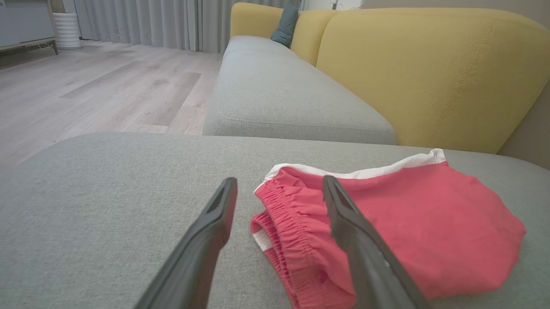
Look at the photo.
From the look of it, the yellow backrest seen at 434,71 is 22.9 in from the camera.
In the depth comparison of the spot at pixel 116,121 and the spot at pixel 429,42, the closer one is the spot at pixel 429,42.
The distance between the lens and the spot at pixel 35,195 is 8.7 in.
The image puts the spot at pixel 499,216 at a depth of 8.7 in.
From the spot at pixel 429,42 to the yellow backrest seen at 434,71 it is 3.7 in.
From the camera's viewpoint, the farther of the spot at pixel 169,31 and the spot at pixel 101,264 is the spot at pixel 169,31.
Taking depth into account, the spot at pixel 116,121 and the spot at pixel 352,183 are 51.3 in apart.
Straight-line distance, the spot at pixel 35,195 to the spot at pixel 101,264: 5.4 in.
